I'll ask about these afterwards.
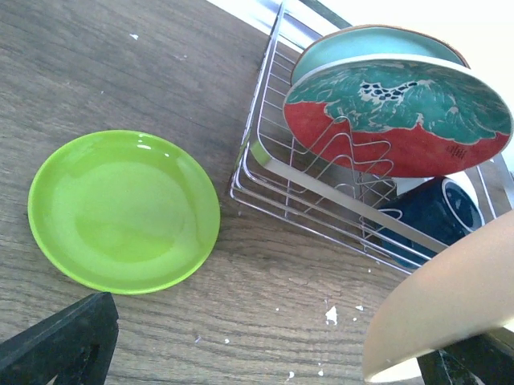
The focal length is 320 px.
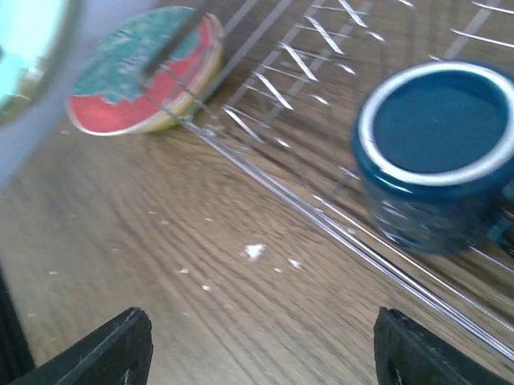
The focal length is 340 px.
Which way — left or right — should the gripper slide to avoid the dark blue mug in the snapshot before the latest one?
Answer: left
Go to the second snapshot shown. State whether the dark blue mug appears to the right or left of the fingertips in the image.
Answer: right
